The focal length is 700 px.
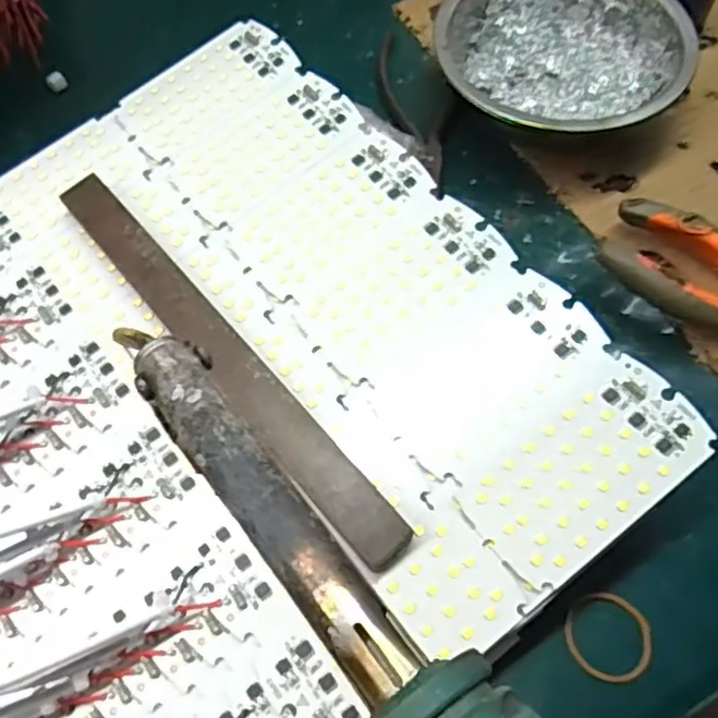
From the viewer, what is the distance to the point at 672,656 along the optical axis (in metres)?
0.27

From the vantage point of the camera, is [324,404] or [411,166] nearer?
[324,404]

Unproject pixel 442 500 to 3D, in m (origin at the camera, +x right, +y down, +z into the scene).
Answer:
(0.030, 0.052, 0.256)

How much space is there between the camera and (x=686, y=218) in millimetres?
339

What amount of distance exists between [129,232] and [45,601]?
0.509ft

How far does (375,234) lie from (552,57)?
18.0 centimetres

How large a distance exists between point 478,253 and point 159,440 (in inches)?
5.93

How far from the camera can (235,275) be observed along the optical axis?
302 mm

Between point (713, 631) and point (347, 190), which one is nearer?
point (713, 631)

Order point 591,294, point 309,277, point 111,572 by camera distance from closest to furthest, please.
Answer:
point 111,572
point 309,277
point 591,294

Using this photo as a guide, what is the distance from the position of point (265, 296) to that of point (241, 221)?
0.133ft

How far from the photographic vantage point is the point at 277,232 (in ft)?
1.01

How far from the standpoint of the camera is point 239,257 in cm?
30.5

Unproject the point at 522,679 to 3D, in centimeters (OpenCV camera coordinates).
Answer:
(6.1, 12.0, 26.2)

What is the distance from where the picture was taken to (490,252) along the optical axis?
0.966 ft

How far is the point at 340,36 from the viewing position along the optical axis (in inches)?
16.97

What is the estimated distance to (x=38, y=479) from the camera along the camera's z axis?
0.899 ft

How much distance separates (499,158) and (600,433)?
0.606 ft

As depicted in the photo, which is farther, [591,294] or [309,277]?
[591,294]

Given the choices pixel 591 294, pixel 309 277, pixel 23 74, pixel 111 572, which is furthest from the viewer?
pixel 23 74

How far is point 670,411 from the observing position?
0.861ft

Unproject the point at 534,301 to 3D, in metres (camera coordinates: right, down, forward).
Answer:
(0.069, -0.023, 0.283)

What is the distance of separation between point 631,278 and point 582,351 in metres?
0.07
